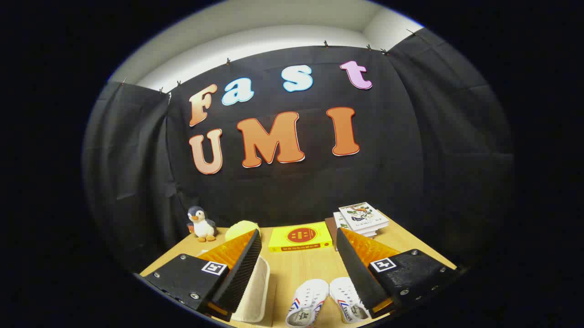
Can you tell me which is farther away, the yellow book located at column 300, row 238 or the wooden table located at column 301, row 269?
=> The yellow book is further.
Is the small toy penguin located at column 201, row 224 or is the spot at pixel column 351, row 180 the farther one from the camera?
=> The spot at pixel column 351, row 180 is farther.
Is it the spot at pixel column 258, row 112 or the spot at pixel column 190, row 225 that's closer to the camera?
=> The spot at pixel column 190, row 225 is in front.
camera to the spot at pixel column 278, row 77 distance pls
(in mm)
=> That's 800 millimetres.
depth from camera for the spot at pixel column 369, row 151
(in mm)
=> 817 millimetres.
The spot at pixel column 288, row 151: more than 1100 millimetres from the lens or not? Write 1 for yes and 0 for no.
=> 0
Let me know the depth of the spot at pixel column 179, row 151. (in mm)
=> It's about 915 millimetres away.
